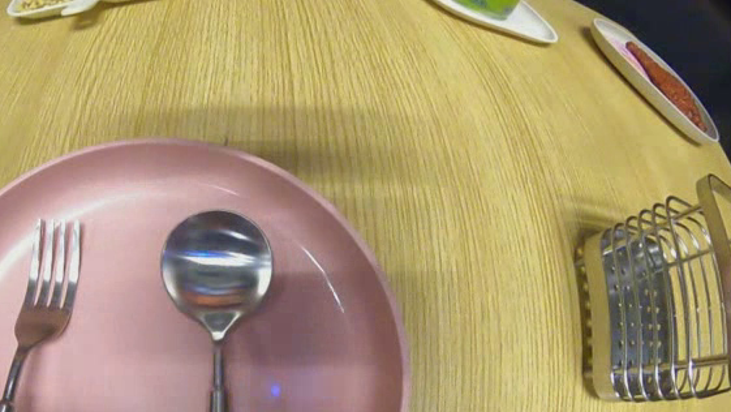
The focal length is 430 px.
Question: Point to a spoon, then give the depth in centimeters. Don't guess: give none if it isn't shown.
Answer: (216, 283), 16 cm

Question: What's the distance to the fork from the camera position? I need it in centimeters. A rough figure will do. Number only. Don't guess: give none if it isn't shown.
Answer: 14

Question: Distance between pixel (493, 374) and pixel (444, 367) please
I need it in centimeters. A rough figure will do. Number only.
Answer: 3

